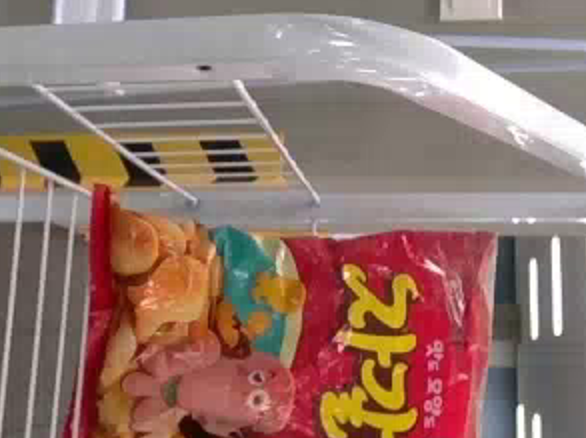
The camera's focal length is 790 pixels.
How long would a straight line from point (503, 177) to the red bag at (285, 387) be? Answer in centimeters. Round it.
117
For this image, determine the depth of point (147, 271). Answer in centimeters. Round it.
38
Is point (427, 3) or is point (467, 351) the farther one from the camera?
point (427, 3)
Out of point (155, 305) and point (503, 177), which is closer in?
point (155, 305)
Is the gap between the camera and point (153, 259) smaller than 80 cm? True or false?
true
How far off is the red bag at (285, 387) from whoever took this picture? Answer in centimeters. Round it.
37
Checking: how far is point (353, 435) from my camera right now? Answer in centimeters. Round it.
38
